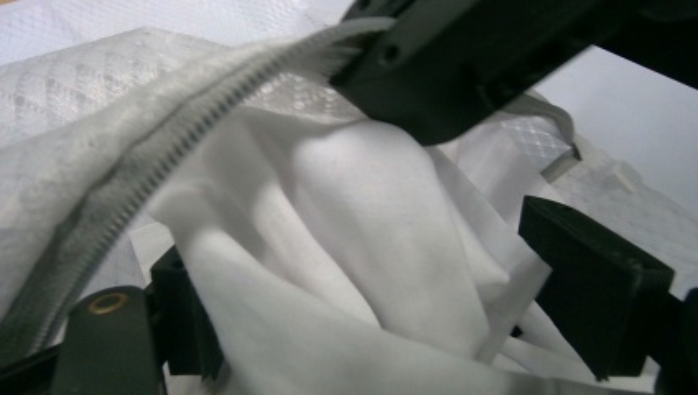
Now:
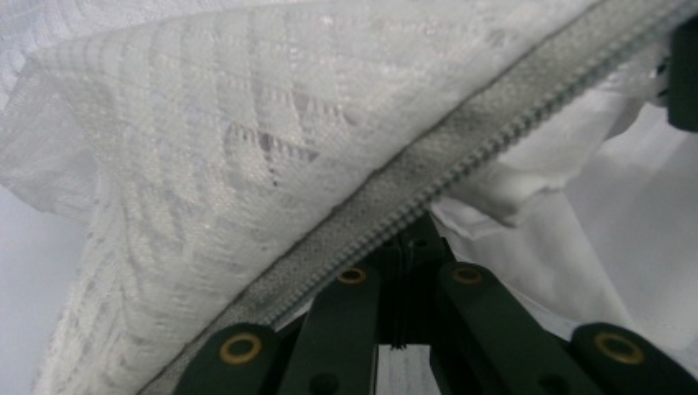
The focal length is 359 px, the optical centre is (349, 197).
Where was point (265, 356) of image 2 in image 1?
on the gripper
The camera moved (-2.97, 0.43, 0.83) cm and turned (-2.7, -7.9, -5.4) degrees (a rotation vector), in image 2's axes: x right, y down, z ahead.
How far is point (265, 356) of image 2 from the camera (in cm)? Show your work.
In image 1: it moves with the camera, so can't triangulate
Estimated depth ≈ 5.5 cm
